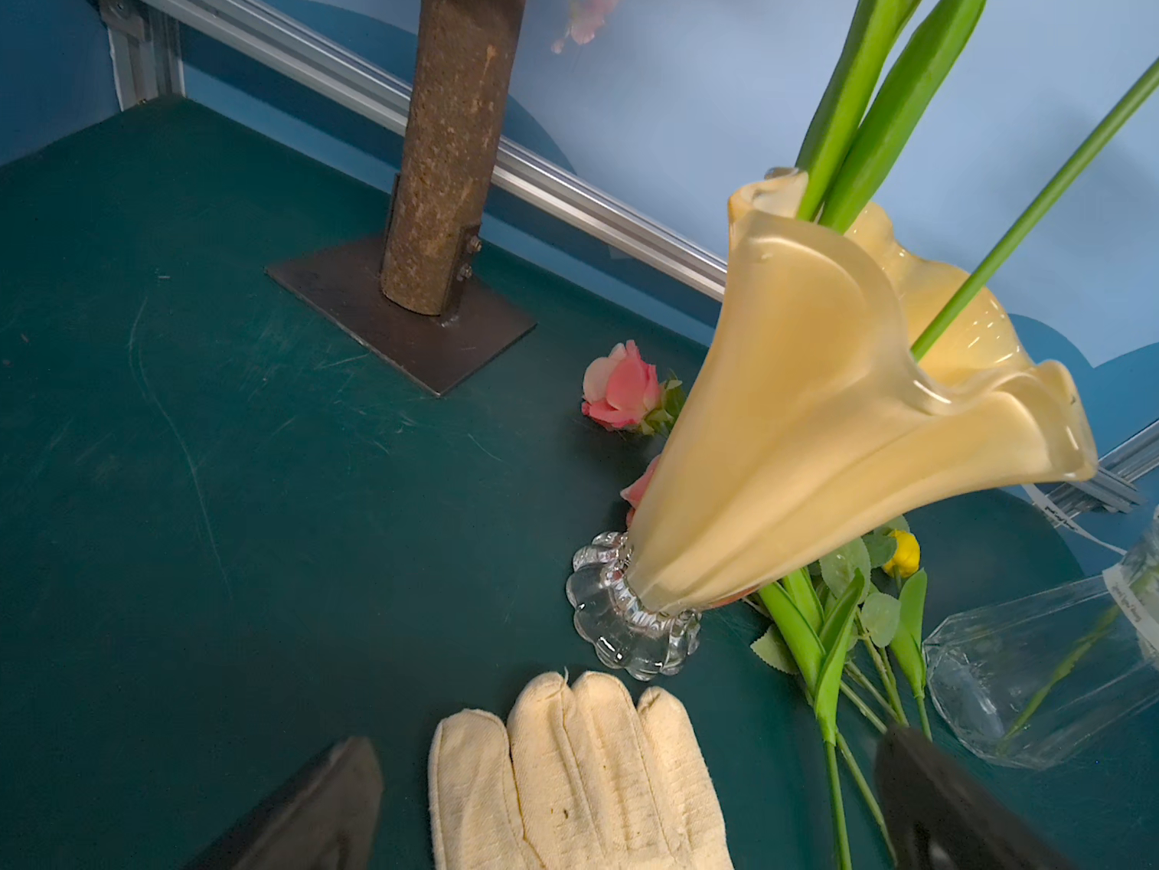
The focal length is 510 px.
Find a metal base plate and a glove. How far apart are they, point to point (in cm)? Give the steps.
Metal base plate: pixel (436, 351), depth ≈ 35.9 cm
Glove: pixel (585, 791), depth ≈ 22.7 cm
Offset in the image plane ≈ 23.3 cm
Depth offset = 35.9 − 22.7 = 13.2 cm
Straight-line distance = √(offset in the image plane² + depth offset²) = √(23.3² + 13.2²) = 26.8 cm
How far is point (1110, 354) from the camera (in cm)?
64.0
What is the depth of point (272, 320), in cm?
31.3
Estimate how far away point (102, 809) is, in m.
0.167
